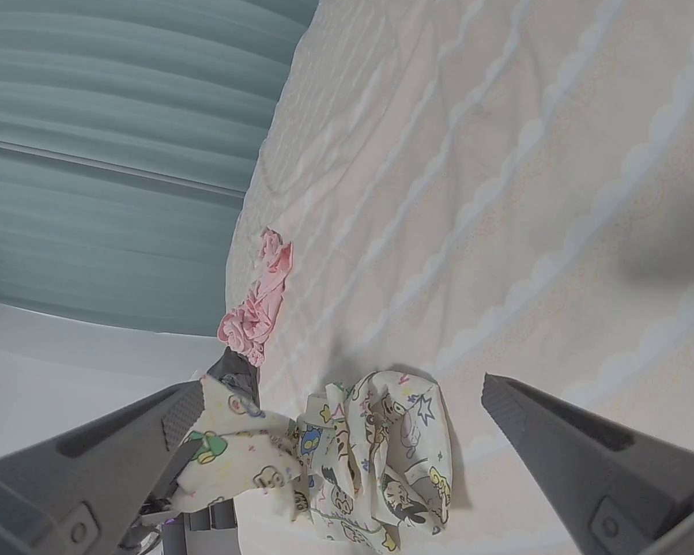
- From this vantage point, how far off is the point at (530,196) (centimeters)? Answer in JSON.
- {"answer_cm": 18.7}
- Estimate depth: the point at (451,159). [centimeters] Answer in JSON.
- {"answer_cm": 25.5}
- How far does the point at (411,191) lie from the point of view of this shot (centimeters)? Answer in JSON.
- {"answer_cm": 30.1}
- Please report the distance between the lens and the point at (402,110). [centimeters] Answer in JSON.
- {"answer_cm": 32.0}
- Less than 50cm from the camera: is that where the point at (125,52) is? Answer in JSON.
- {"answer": false}
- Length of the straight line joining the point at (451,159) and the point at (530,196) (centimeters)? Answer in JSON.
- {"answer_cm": 9.2}
